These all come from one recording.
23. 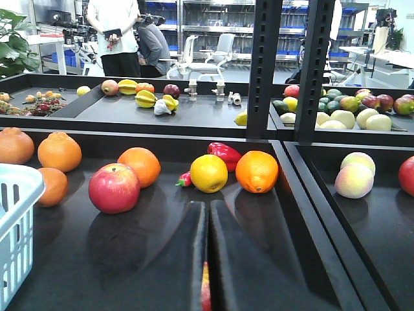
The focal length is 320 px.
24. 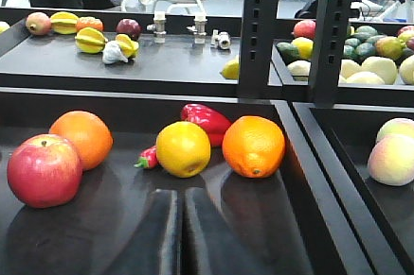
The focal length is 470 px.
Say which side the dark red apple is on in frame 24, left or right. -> left
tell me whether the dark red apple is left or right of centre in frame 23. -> right
